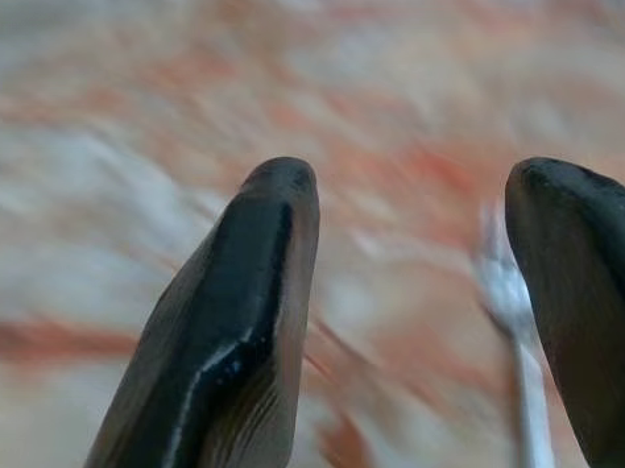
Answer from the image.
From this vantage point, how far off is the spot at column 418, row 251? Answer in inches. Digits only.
8.6

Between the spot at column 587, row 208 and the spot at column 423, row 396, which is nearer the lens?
spot at column 587, row 208

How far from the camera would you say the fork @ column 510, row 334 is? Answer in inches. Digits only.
7.3

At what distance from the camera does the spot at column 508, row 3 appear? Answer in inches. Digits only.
17.0

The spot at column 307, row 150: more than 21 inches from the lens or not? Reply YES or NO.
NO.

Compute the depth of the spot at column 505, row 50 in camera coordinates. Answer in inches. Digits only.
14.3

